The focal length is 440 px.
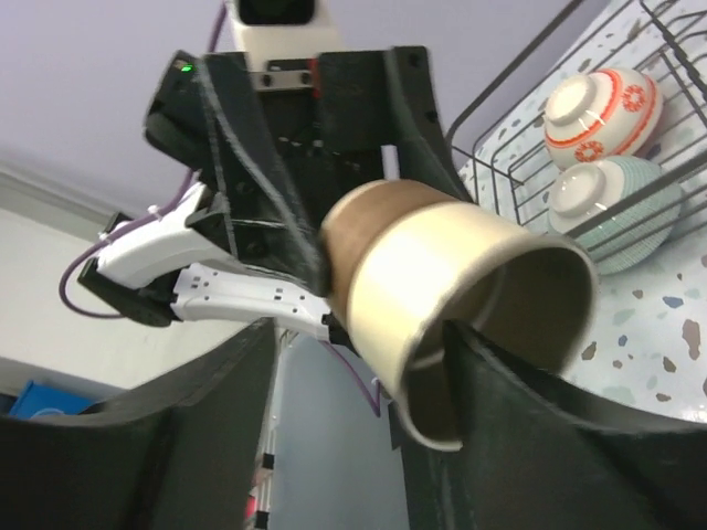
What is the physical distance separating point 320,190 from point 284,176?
0.055 metres

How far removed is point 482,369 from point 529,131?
1.861 ft

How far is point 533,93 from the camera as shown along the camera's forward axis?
615 millimetres

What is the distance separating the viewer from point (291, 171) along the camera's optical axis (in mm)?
227

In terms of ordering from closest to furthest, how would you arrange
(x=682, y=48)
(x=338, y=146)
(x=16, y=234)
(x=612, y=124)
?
1. (x=338, y=146)
2. (x=612, y=124)
3. (x=682, y=48)
4. (x=16, y=234)

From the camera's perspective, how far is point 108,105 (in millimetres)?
657

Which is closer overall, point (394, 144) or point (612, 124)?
point (394, 144)

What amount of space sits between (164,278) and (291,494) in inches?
18.69

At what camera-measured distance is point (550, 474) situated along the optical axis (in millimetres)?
64

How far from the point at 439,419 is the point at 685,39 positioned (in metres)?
0.497

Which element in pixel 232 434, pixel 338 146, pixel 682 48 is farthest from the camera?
pixel 682 48

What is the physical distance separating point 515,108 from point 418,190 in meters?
0.567

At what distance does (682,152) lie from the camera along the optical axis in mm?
385

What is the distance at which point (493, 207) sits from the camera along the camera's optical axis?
59.0 centimetres

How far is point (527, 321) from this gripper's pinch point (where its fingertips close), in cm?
6.5

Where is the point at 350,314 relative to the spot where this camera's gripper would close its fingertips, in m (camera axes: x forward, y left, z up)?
(-0.008, 0.002, 0.004)

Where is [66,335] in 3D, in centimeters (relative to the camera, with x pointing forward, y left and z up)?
(150.9, 103.8, -22.3)

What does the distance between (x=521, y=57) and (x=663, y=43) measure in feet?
0.474

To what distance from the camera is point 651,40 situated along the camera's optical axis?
46.6 cm

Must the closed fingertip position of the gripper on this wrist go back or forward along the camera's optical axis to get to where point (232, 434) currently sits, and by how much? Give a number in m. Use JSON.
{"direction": "back", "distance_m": 0.051}

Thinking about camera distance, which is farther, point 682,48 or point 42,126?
point 42,126

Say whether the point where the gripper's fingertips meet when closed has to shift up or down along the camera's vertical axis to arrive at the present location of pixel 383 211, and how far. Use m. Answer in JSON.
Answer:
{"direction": "up", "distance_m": 0.038}

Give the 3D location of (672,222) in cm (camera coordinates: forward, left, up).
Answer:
(33.6, -24.2, 3.9)

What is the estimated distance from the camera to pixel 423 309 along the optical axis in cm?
11.3

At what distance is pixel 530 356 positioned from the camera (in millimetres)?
160

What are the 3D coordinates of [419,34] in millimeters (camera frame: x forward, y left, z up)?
(591, -78, 325)

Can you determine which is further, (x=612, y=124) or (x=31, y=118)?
(x=31, y=118)
